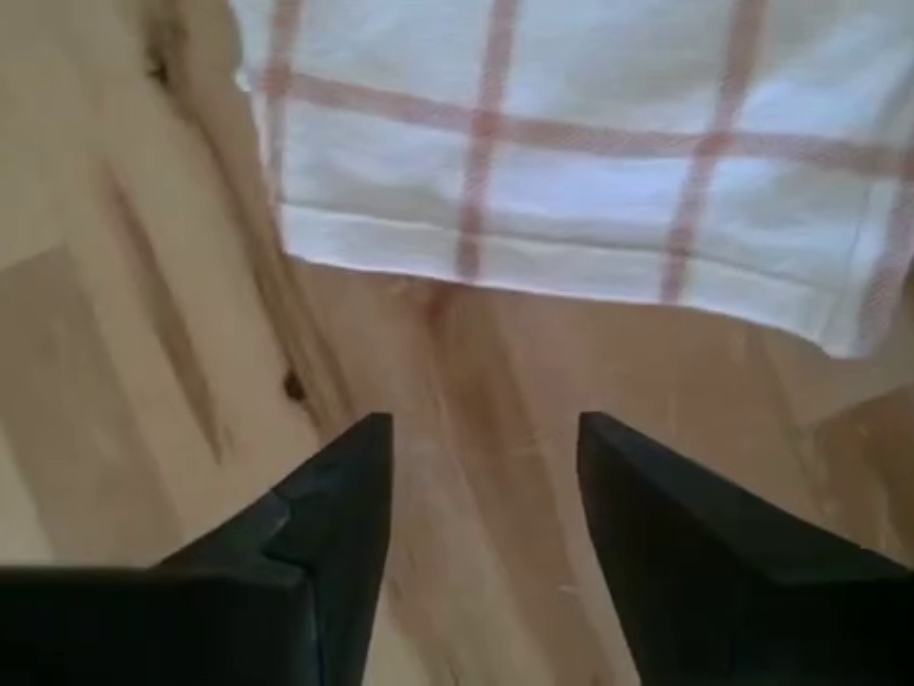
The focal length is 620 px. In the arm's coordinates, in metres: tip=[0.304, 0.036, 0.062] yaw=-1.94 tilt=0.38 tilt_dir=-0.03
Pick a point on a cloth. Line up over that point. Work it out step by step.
Cloth: at (631, 151)
Going straight down, the gripper lands at: (499, 407)
Offset right in the picture ≈ 0.036 m
Offset up in the picture ≈ 0.072 m
Picture right, in the arm's axes = (cos(yaw), sin(yaw)) = (cos(-1.94), sin(-1.94)) = (-0.361, -0.933)
Picture up, in the arm's axes = (-sin(yaw), cos(yaw)) = (0.933, -0.361)
Move = offset right × picture right + offset up × picture up = 0.036 × (-0.361, -0.933) + 0.072 × (0.933, -0.361) = (0.054, -0.060) m
New position = tip + move = (0.304, 0.036) + (0.054, -0.060) = (0.358, -0.024) m
Length of the move = √(0.054² + (-0.060)²) = 0.081 m
Already lined up (within 0.02 m)? 0.081 ≥ 0.02, so no
